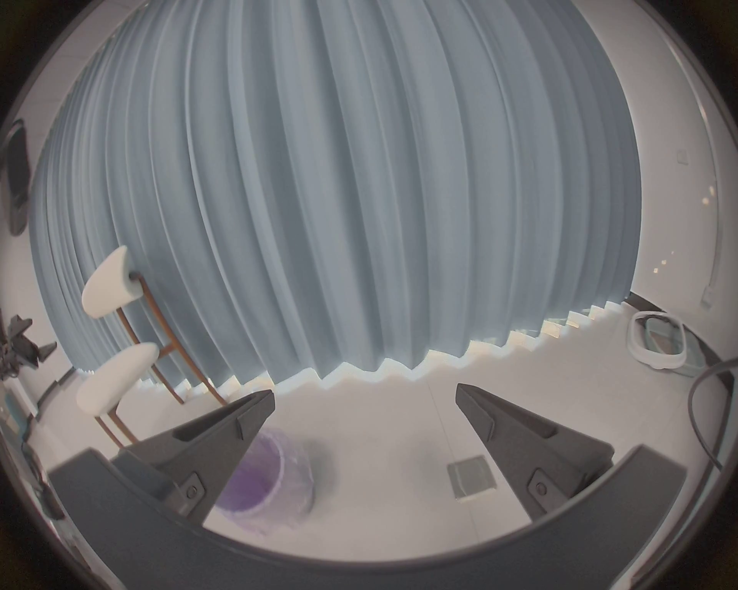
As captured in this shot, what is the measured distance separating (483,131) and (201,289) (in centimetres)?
114.1

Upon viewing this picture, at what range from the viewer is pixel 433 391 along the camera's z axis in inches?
27.59

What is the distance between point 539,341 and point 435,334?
560 mm

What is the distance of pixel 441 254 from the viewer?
0.642 meters

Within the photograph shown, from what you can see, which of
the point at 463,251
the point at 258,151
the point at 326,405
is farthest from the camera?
the point at 326,405

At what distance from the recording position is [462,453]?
1.513 feet

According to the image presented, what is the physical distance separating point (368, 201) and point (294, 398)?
0.823 metres

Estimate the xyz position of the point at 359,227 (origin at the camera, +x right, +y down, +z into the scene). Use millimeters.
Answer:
(-28, -212, 607)

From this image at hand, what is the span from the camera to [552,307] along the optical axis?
0.715 m

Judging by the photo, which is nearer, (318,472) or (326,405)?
(318,472)

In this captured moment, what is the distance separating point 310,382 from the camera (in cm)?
85.6

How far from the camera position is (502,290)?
2.247ft

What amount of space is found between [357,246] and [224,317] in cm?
63.3

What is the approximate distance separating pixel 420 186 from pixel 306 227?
39.2 cm

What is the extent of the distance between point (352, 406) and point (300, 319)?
38.8cm

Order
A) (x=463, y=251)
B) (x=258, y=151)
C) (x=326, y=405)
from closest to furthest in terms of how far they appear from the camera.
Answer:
(x=258, y=151) → (x=463, y=251) → (x=326, y=405)

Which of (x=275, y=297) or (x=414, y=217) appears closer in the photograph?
(x=414, y=217)

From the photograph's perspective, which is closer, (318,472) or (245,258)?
(318,472)

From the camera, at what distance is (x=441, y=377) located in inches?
29.64

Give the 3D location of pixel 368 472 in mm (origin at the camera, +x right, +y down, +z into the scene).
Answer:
(1, 521, 469)

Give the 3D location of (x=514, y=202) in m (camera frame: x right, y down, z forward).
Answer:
(0.491, -0.313, 0.540)

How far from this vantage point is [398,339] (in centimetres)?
77.9

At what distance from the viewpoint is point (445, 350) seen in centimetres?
81.0
